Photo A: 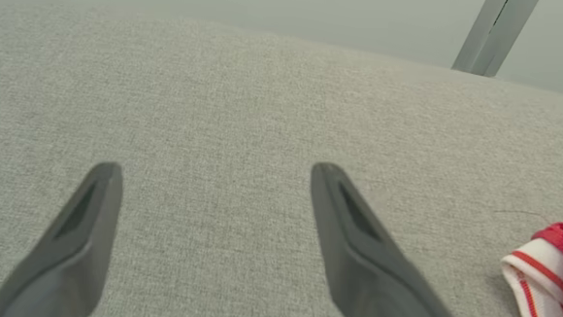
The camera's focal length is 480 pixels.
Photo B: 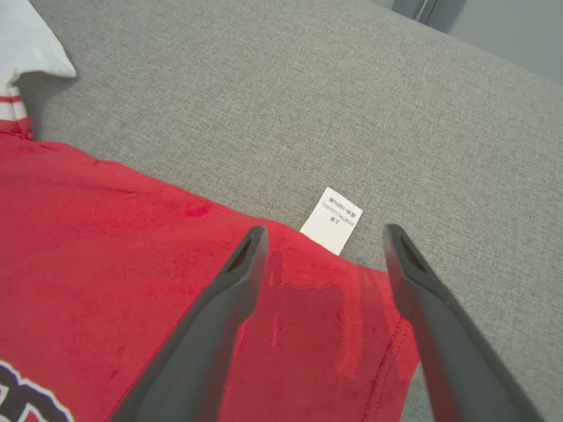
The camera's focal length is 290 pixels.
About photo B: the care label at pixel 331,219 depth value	0.161 meters.
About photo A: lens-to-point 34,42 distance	0.342 meters.
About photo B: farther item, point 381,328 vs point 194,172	Point 194,172.
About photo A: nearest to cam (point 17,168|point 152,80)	Point 17,168.
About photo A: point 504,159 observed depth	0.344 meters.
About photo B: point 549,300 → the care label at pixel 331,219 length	0.146 meters.
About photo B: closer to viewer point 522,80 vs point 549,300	Point 549,300.
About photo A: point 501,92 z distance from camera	0.455 meters.
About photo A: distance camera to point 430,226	0.271 meters.
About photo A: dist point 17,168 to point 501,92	0.406 meters.
